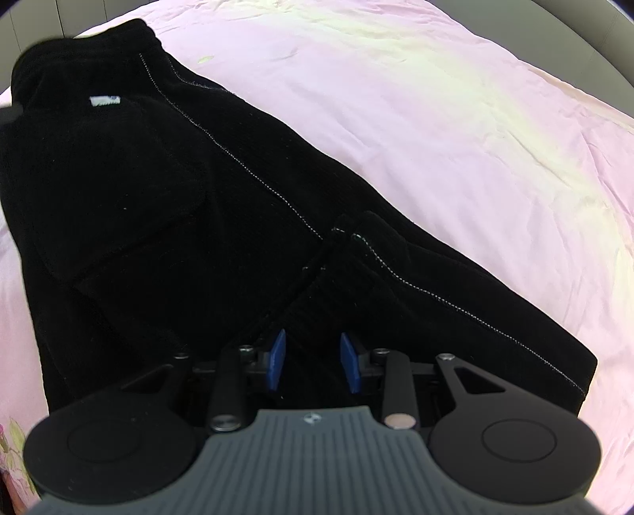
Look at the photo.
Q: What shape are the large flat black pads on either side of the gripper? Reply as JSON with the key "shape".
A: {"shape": "round"}
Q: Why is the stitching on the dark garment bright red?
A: It isn't red; the stitching is whitish.
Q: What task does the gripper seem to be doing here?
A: It seems to be folding or handling a black garment laid on a bed.
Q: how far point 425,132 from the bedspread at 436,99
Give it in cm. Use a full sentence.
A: The Euclidean distance from point 425,132 to the bedspread at 436,99 measures 9.4 centimeters.
